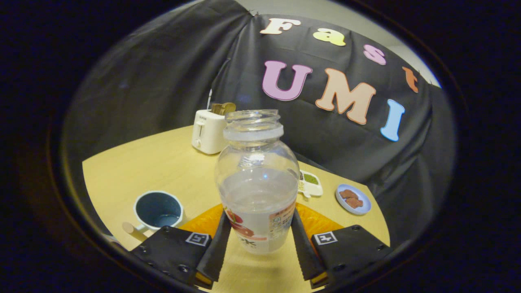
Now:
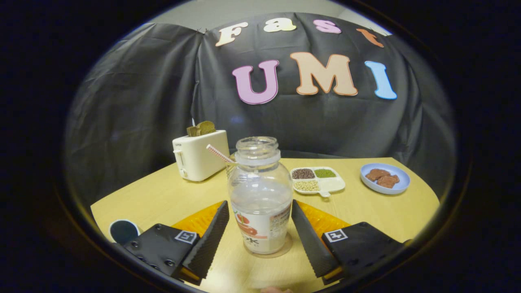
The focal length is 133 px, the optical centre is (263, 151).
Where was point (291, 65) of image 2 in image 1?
[321, 78]
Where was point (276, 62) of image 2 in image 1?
[309, 70]
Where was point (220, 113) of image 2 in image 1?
[239, 93]
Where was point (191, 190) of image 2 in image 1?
[200, 160]
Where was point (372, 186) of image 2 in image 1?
[341, 202]
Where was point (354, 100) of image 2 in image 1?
[359, 128]
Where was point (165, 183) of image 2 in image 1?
[171, 149]
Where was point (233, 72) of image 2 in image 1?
[266, 63]
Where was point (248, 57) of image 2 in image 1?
[286, 55]
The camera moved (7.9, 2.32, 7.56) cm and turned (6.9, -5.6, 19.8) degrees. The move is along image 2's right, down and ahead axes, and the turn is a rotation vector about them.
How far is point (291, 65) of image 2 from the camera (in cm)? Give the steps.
In image 1: (321, 78)
Lens distortion: too large to triangulate
Depth ~ 57.6 cm
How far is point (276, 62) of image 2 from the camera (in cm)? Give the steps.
In image 1: (309, 70)
Lens distortion: too large to triangulate
Depth ~ 60.2 cm
